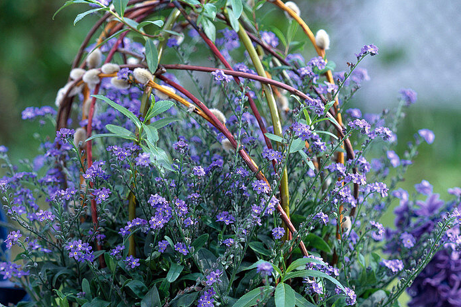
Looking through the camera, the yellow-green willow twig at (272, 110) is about 78.1 centimetres away.
